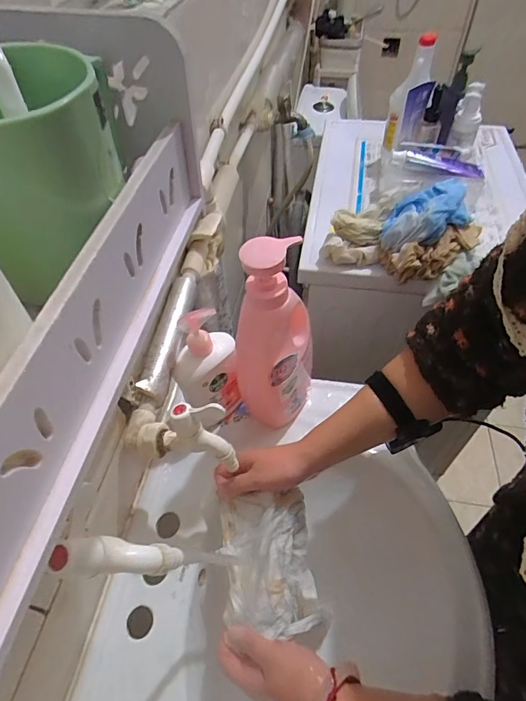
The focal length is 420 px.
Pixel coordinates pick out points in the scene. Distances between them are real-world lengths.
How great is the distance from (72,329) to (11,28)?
0.182 meters

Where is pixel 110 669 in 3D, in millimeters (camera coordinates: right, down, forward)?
(-164, 343, 444)

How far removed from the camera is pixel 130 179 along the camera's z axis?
210 millimetres

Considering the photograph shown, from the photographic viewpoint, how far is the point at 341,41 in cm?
206.0

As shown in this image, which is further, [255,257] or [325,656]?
[325,656]

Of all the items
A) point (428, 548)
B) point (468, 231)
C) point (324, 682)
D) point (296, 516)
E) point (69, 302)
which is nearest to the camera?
point (69, 302)

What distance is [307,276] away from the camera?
2.372ft

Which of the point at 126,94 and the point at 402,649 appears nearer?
the point at 126,94

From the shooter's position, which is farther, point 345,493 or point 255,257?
point 345,493

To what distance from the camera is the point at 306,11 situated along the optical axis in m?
1.500

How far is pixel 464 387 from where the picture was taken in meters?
0.434

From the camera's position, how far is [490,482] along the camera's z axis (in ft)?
4.638

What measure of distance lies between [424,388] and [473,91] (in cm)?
63.8

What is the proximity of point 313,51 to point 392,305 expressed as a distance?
74.31 inches

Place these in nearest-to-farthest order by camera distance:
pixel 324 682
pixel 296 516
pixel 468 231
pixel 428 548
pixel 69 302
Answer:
pixel 69 302
pixel 324 682
pixel 296 516
pixel 428 548
pixel 468 231

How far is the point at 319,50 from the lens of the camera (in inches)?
79.90

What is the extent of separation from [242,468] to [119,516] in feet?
0.584

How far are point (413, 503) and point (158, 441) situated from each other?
380 mm

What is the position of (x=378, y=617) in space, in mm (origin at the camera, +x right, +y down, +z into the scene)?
(154, 356, 555)

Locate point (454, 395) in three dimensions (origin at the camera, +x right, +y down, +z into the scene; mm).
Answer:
(200, 47, 439)

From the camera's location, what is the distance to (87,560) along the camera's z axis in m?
0.283

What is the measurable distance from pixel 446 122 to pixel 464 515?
1147mm

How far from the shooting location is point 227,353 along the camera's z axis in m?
0.551
